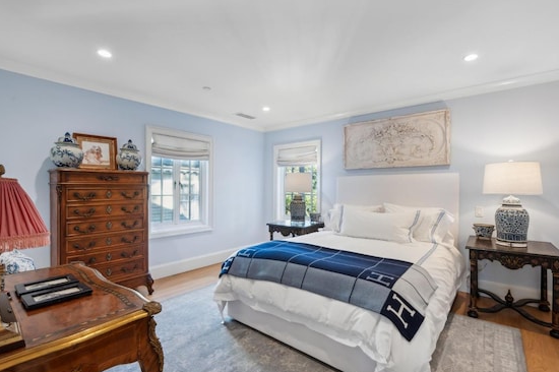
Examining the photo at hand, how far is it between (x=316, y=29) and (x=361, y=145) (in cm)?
213

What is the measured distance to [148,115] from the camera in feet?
12.3

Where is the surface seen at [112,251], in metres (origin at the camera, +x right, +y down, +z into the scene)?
(-1.79, 0.71, 3.00)

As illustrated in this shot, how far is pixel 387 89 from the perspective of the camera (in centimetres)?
323

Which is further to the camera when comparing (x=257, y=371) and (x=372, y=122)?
(x=372, y=122)

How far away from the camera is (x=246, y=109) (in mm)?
4123

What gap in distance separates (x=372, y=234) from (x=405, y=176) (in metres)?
1.03

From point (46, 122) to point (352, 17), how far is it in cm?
315

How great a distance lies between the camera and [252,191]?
5.13 metres

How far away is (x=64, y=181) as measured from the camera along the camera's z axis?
2.71 meters

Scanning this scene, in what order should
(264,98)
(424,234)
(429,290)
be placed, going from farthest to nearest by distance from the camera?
(264,98) → (424,234) → (429,290)

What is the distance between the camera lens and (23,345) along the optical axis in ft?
3.00

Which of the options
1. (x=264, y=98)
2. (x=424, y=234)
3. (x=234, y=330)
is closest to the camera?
(x=234, y=330)

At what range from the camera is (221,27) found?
211 cm

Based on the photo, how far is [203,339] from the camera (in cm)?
222

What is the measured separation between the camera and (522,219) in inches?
96.3

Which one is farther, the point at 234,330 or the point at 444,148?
the point at 444,148

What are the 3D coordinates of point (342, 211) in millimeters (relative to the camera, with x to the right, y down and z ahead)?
(825, 344, 3536)

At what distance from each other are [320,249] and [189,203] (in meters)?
2.62

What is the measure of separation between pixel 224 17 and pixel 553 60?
9.59ft

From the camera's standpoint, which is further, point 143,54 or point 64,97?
point 64,97

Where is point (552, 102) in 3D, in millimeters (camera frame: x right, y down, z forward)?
(2746, -840, 2672)

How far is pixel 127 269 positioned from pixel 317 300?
2341 mm
